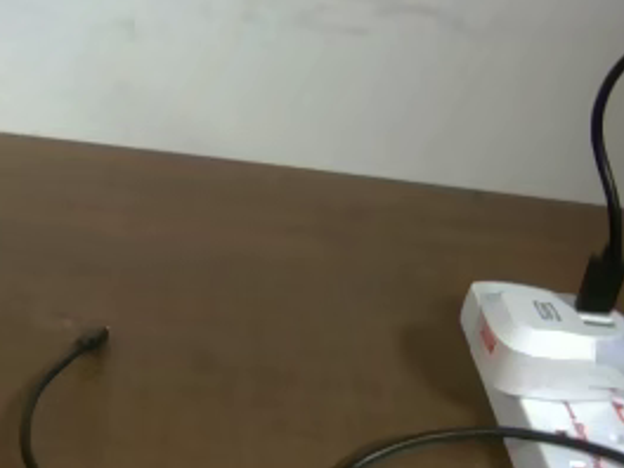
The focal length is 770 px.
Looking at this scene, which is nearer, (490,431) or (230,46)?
(490,431)

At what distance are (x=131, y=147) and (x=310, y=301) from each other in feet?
0.775

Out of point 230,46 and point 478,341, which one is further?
point 230,46

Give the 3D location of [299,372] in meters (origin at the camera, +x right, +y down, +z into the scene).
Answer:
(-0.008, 0.071, 0.401)

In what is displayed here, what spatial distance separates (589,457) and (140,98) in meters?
0.403

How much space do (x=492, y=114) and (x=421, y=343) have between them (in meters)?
0.249

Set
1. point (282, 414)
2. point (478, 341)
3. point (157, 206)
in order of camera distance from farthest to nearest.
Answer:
point (157, 206) → point (478, 341) → point (282, 414)

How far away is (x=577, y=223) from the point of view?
0.633m

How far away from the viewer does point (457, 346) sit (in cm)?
45.2

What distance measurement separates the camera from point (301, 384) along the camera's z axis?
392 mm

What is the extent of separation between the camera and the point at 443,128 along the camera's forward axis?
2.078 feet

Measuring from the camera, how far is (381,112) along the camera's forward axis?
622 millimetres

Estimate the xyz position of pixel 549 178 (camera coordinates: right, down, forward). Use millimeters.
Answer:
(180, -43, 662)

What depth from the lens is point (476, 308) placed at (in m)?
0.427

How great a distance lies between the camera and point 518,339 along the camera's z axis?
1.206ft

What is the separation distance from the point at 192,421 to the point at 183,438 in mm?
12

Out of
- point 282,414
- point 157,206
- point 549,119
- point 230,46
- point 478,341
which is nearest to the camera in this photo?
point 282,414

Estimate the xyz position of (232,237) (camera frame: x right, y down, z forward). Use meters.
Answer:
(-0.054, 0.003, 0.514)

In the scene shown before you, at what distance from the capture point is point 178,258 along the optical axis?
476 mm

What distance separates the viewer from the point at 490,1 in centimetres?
59.0

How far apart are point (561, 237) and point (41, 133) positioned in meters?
0.403

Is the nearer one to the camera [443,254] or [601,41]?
[443,254]

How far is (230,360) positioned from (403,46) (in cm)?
30.5
